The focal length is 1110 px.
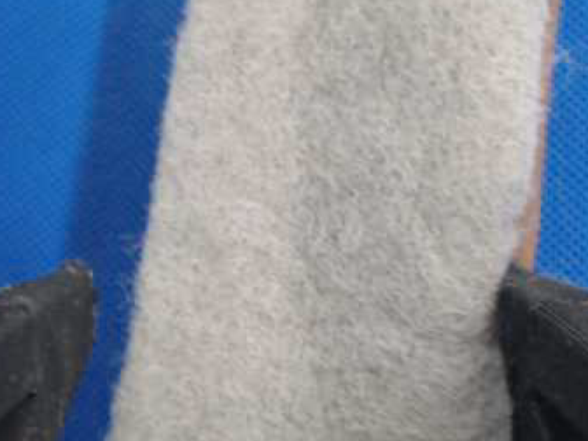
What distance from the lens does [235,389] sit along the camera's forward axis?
0.494 ft

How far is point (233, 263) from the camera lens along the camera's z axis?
152 millimetres

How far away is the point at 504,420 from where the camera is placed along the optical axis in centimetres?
14.7

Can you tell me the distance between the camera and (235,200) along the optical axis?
0.502ft

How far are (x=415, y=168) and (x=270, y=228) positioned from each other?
2.1 cm

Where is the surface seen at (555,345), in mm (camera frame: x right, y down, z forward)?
(30, 14, 129)

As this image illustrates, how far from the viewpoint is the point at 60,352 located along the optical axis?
14.9 cm

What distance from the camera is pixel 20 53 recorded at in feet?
0.71

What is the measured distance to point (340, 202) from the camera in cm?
15.0

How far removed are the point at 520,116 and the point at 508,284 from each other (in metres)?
0.02

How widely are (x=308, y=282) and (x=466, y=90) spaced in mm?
33

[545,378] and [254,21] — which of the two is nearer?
[545,378]

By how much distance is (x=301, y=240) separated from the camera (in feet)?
0.50

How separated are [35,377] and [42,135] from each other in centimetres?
8.2

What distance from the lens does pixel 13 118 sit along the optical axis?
214 millimetres

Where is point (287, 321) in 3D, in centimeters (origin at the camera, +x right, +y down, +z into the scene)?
(-0.1, 1.4, 15.0)

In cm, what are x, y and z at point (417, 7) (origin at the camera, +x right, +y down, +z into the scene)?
(1.6, -2.8, 15.0)
